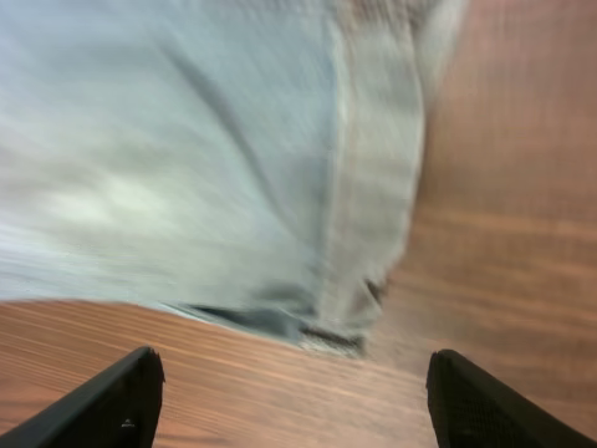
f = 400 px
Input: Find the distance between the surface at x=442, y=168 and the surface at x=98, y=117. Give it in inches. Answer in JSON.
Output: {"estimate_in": 7.4}
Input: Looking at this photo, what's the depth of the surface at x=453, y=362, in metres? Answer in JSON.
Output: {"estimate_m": 0.082}
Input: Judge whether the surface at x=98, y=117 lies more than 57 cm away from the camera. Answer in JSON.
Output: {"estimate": false}
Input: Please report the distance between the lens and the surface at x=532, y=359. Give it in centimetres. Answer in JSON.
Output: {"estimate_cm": 19.8}
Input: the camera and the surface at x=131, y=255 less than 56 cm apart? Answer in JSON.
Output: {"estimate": true}
